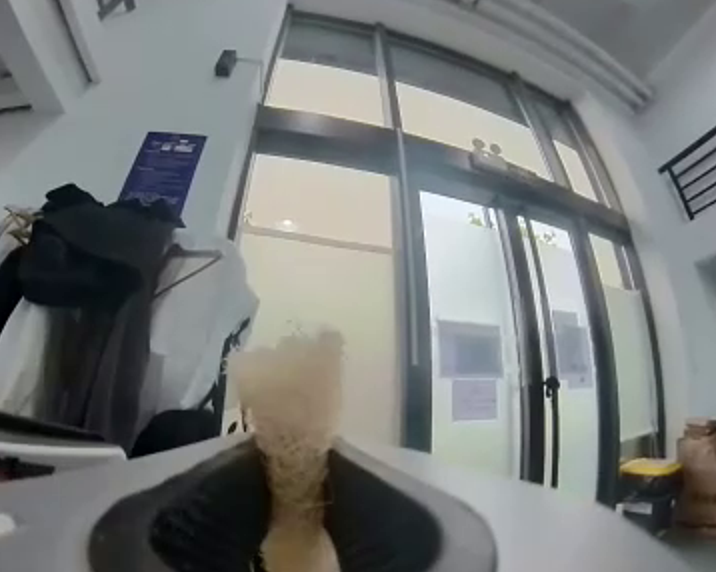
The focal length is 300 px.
(1) Is it pixel (445, 371) or pixel (233, 307) that's closer to the camera? Answer in a sentence.
Solution: Pretty sure it's pixel (233, 307).
(2) Say whether pixel (249, 193) is located less than 0.6 m from the camera that shot this. Reply YES or NO.
Solution: NO
(3) What's farther from the viewpoint: pixel (51, 165) or pixel (47, 281)? Tell me briefly.
Solution: Farther: pixel (51, 165)
(4) I need to know: is pixel (451, 399) over 0.6 m from the camera? Reply YES or NO.
Solution: YES
(5) Pixel (489, 83) closer than 1 m to the lens? Reply YES or NO.
Solution: NO
(6) Please determine how far apart pixel (233, 307) and pixel (489, 83) are. Tell me briefly.
Solution: Straight line: 3.51 m.
(7) Pixel (451, 399) is how far from pixel (47, 281)? Answer in a sentence.
Solution: My estimate is 1.66 m.
